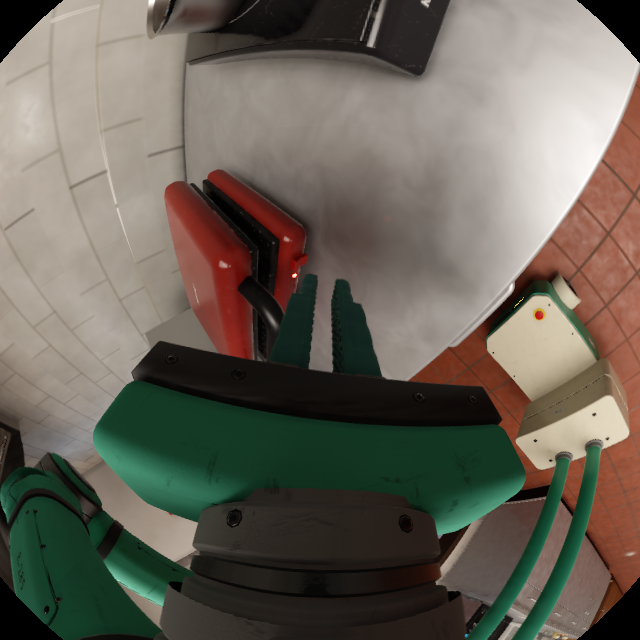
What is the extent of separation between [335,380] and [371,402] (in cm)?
1.4

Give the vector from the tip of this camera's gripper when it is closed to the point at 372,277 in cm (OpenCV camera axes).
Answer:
(4.9, -1.8, 3.8)

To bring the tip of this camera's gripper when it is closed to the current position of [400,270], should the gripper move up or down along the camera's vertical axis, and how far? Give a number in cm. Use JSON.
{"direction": "up", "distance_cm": 2.0}

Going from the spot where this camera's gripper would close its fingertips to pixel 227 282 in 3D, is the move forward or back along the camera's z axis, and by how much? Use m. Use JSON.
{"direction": "forward", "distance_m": 0.021}

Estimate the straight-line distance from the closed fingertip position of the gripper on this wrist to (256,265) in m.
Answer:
0.092

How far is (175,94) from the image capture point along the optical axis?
0.314m

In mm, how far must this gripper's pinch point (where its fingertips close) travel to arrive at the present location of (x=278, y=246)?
88

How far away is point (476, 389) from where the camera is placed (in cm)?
8.2

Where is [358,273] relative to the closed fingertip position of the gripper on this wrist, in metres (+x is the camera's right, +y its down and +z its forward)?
(0.037, -0.024, 0.050)

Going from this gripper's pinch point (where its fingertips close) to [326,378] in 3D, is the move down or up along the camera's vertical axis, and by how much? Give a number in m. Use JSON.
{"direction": "down", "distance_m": 0.044}

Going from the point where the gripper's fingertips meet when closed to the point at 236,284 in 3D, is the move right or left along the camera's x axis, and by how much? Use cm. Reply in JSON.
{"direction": "left", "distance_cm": 8.7}

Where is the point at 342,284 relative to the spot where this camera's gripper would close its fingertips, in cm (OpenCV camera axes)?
(1.3, -0.2, -1.8)

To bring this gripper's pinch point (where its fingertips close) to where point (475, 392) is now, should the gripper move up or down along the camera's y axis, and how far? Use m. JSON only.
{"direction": "down", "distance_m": 0.054}

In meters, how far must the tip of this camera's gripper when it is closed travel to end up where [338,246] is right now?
0.077

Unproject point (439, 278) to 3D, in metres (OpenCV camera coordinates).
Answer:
(0.100, -0.035, 0.188)

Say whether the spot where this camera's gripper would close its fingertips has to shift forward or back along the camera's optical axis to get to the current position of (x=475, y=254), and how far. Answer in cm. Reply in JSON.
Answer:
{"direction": "back", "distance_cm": 5.2}

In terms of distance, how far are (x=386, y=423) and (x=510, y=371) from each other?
1.056m

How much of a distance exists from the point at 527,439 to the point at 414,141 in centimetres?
102.4

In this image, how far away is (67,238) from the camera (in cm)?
34.8

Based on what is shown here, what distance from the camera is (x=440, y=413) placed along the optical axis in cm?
6.9
